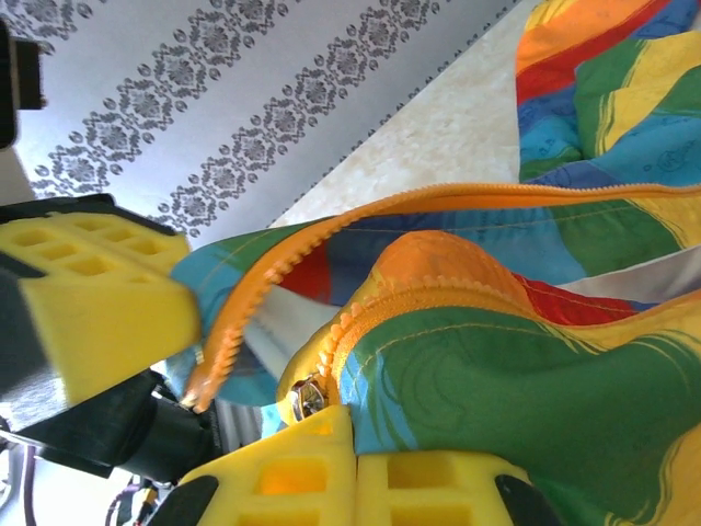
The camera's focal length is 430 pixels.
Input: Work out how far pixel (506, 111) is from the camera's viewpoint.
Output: Estimated at 0.436 m.
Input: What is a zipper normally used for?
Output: Opening and closing fabric items
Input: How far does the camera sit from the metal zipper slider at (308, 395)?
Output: Estimated at 0.096 m.
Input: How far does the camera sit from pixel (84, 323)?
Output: It's roughly 0.106 m from the lens.
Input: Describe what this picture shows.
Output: Yellow and black gripper parts are close to a colorful fabric item with an open orange zipper, with a grey patterned surface behind it.
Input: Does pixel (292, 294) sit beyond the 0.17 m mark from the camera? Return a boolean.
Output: False
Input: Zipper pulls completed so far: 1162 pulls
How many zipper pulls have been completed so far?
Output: 1162 pulls
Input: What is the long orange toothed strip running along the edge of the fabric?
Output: It is one side of an open zipper.
